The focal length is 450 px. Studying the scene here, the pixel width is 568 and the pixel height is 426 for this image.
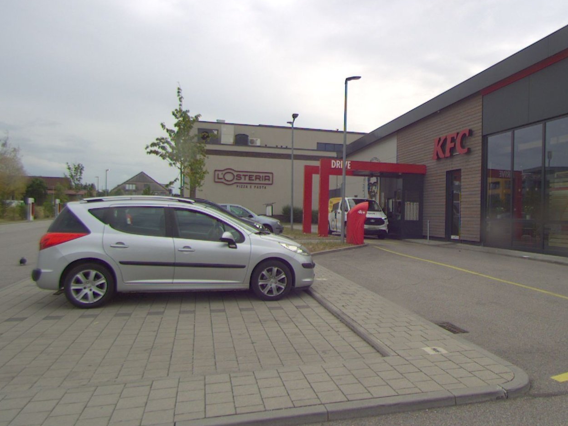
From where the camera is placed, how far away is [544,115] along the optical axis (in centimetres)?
1307

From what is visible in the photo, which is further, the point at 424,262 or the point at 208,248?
the point at 424,262

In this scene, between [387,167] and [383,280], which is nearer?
[383,280]

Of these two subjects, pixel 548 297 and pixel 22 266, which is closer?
pixel 548 297

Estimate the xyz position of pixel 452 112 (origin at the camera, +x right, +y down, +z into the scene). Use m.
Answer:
(7.14, -4.11, 18.33)

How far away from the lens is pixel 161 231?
6707mm

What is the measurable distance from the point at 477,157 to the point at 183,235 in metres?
13.4

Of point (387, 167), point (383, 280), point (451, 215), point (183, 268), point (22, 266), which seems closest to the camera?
point (183, 268)

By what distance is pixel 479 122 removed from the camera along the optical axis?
53.4 feet

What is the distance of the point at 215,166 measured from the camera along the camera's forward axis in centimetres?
4316

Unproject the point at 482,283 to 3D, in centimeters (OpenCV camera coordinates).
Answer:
(376, 130, 817)

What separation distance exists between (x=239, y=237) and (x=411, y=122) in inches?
680

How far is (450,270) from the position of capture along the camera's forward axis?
9.76 m

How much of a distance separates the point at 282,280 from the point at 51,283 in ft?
10.3

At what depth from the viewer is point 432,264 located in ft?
35.1

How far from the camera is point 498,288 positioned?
7563mm

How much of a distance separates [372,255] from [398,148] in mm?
12409

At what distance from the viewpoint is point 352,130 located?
49.4 metres

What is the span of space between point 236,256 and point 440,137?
48.1ft

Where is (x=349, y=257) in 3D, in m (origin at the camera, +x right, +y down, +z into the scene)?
(1.84, 1.18, 12.39)

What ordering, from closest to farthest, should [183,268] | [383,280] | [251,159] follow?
[183,268]
[383,280]
[251,159]

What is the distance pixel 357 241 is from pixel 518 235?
35.2 feet

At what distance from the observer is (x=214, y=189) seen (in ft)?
142
